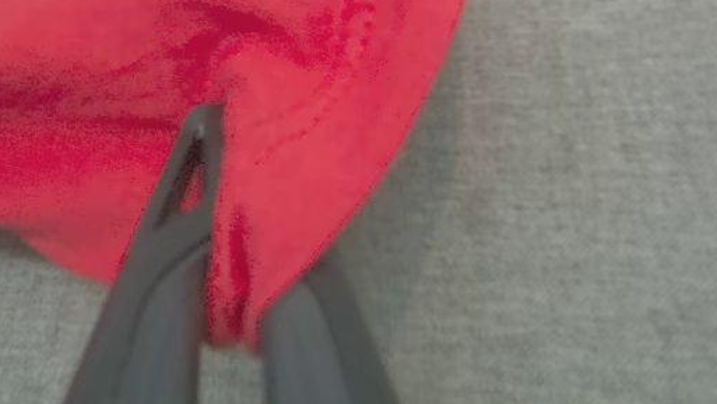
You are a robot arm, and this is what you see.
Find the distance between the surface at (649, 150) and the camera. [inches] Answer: ~5.0 inches
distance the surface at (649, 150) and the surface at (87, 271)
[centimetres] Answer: ~10.5 centimetres
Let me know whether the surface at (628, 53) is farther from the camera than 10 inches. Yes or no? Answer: no
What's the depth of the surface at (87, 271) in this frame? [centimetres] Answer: ~13.0 centimetres
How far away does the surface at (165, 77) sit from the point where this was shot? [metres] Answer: ~0.119 metres
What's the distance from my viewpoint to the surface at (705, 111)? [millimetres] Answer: ~130 millimetres
